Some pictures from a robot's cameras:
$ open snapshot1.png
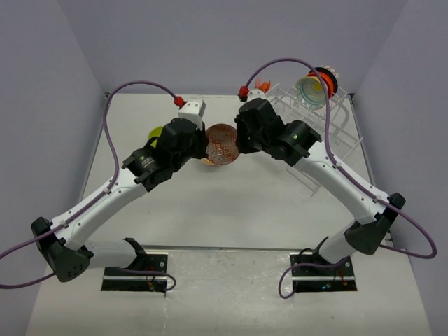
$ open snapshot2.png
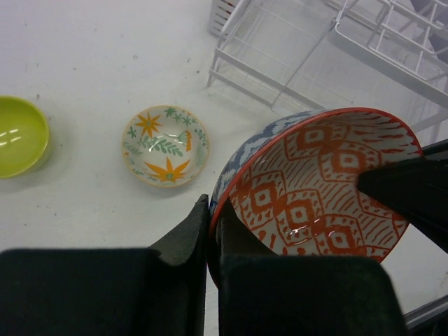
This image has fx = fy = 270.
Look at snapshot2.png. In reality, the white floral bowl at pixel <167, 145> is 120 millimeters wide.
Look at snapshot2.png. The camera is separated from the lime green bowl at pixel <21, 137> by 380 millimeters.
